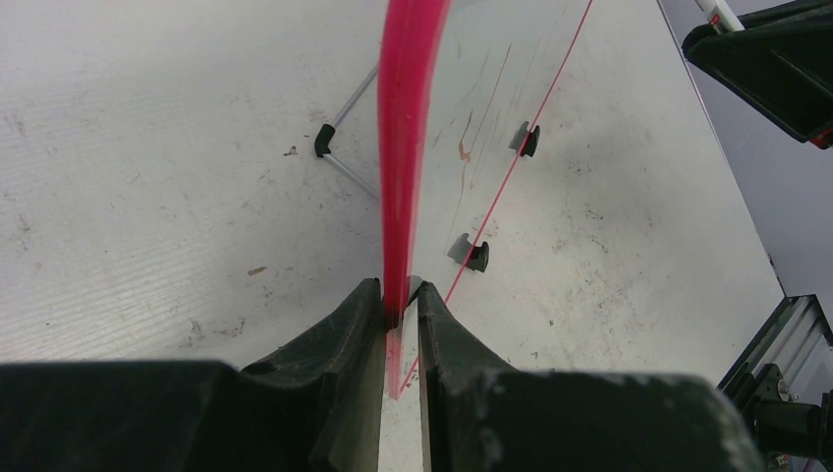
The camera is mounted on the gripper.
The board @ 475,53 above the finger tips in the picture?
Yes.
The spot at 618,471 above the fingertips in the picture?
No.
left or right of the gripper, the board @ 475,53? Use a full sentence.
The side of the gripper that the board @ 475,53 is on is the right.
